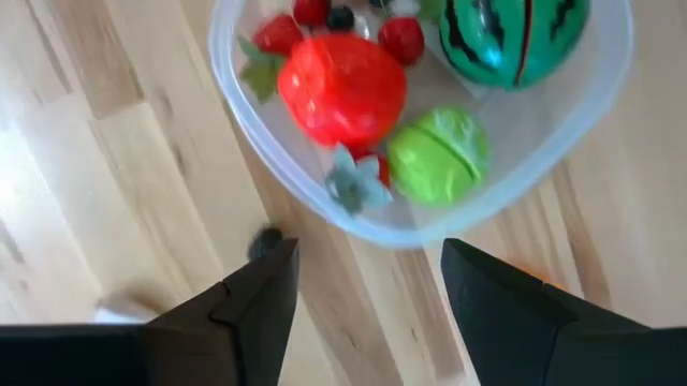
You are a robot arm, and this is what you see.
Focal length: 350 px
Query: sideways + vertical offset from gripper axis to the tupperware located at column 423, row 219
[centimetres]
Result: right 3.9 cm; down 3.4 cm
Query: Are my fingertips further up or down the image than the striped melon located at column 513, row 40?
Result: down
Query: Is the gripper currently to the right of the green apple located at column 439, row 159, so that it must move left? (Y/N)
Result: N
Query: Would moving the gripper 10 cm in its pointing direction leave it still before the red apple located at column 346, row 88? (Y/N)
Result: N
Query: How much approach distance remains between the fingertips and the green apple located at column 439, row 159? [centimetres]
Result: 7.2 cm
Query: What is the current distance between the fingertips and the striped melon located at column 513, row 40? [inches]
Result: 4.5 in
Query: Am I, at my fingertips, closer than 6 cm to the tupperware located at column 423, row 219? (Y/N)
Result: N
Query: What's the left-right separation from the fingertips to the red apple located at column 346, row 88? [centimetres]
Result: left 1.0 cm
